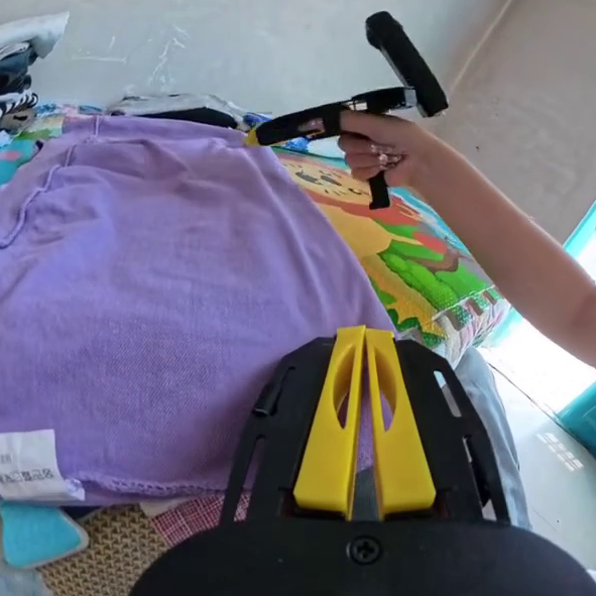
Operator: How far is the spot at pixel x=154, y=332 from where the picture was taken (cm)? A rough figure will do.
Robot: 15 cm
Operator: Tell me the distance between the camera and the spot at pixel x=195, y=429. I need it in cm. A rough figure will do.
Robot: 12 cm
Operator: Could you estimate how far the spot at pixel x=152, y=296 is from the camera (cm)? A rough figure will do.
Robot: 16 cm
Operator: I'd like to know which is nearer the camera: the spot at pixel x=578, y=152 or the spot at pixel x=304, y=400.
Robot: the spot at pixel x=304, y=400
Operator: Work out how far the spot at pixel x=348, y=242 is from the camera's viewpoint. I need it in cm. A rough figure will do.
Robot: 38 cm
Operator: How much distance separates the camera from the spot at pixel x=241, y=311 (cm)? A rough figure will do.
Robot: 18 cm
